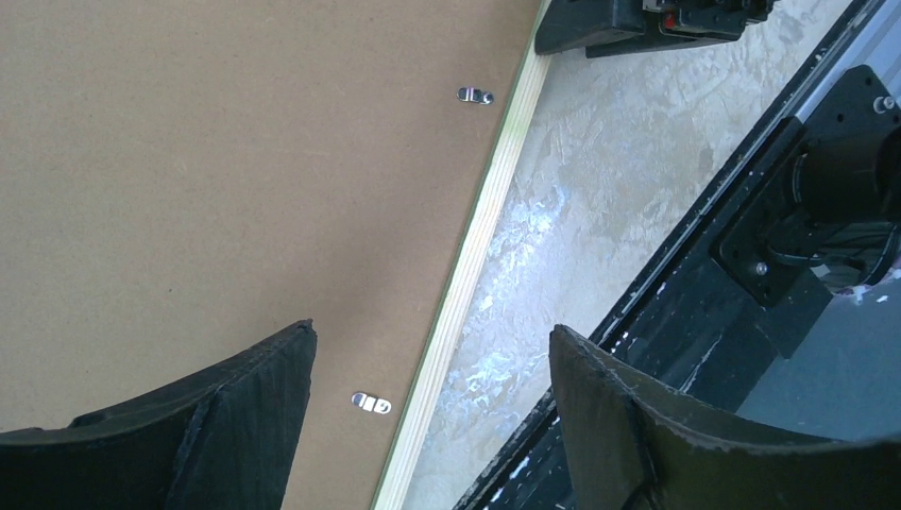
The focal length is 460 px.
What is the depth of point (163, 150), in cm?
24.1
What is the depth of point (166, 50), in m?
0.24
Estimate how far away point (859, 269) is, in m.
0.35
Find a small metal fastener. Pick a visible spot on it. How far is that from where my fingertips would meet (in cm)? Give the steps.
Where the fingertips would meet: pixel (432, 334), depth ≈ 14.8 cm
Small metal fastener: pixel (471, 95), depth ≈ 27.4 cm
Ahead = object depth - fingertip depth = 27.4 - 14.8 = 12.6 cm
Right of the fingertips ≈ 1.6 cm
Down from the fingertips ≈ -12.3 cm
Total distance = √(ahead² + right² + down²) = √(12.6² + 1.6² + (-12.3)²) = 17.7 cm
